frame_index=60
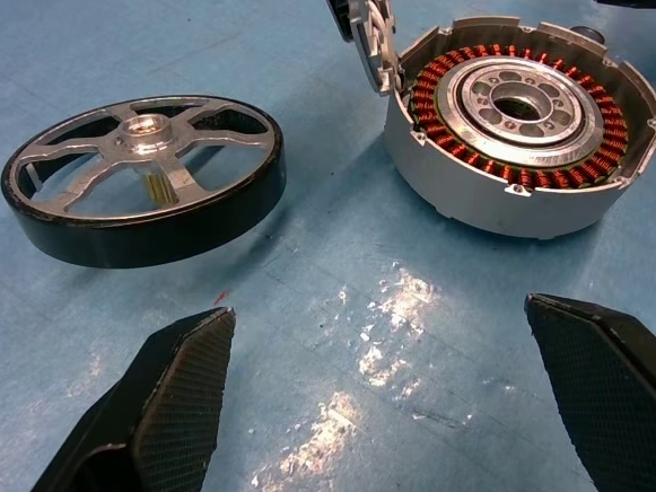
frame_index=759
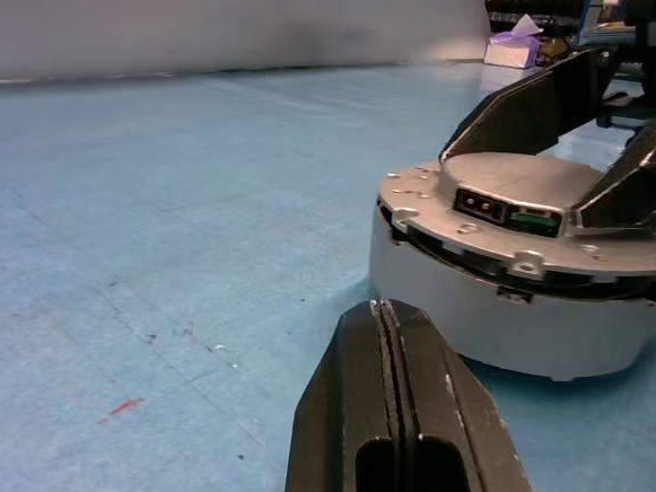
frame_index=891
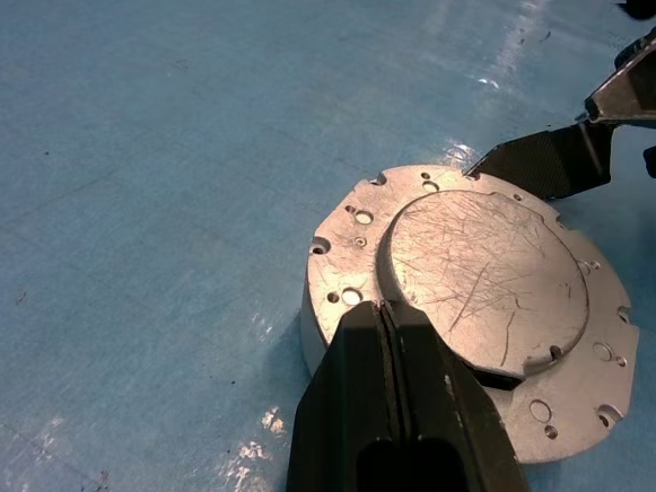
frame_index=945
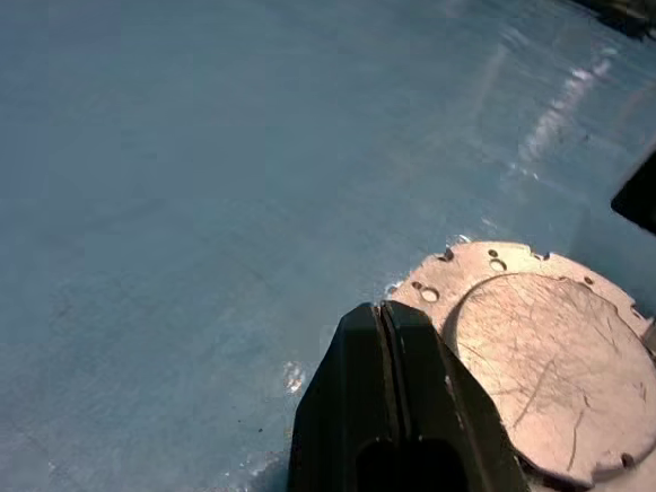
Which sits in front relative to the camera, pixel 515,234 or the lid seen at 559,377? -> the lid seen at 559,377
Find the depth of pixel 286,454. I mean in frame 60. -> about 4.6 in
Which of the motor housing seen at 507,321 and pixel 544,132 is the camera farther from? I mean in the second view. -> pixel 544,132
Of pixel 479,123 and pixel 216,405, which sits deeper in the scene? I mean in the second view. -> pixel 479,123
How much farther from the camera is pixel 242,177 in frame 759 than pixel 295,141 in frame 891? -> 1.6 in
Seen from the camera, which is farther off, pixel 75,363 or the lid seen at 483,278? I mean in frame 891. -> pixel 75,363
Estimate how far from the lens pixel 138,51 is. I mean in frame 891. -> about 8.9 in
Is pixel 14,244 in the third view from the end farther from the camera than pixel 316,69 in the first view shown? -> no
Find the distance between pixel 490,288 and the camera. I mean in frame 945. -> about 4.2 in
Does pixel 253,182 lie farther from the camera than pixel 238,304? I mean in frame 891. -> yes
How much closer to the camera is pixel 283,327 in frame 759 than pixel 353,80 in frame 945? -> 5.7 in
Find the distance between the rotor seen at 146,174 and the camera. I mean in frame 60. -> about 5.7 in
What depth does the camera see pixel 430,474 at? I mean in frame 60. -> about 4.5 in
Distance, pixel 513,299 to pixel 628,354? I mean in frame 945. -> about 1.3 in
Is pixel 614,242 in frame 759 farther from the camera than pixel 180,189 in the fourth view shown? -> no
